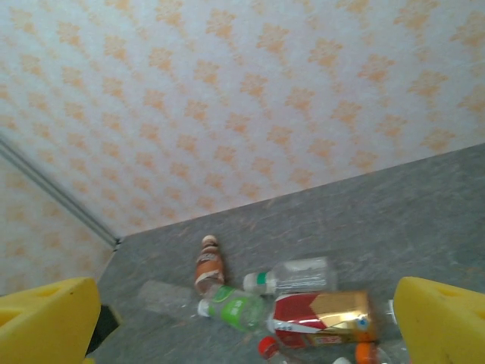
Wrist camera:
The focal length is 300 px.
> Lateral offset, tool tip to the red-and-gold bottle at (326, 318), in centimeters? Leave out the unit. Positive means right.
11.0
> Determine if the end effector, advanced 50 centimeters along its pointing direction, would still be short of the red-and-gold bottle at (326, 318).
no
